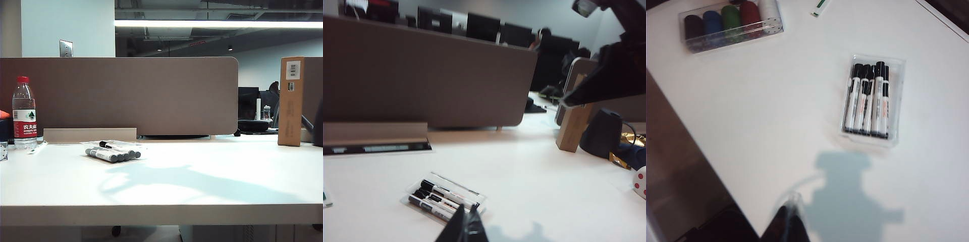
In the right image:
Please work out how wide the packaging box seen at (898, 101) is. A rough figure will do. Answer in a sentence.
To grasp the packaging box seen at (898, 101), the gripper must open about 10 cm.
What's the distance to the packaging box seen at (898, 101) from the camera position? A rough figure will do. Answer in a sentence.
The range from the camera to the packaging box seen at (898, 101) is 43 cm.
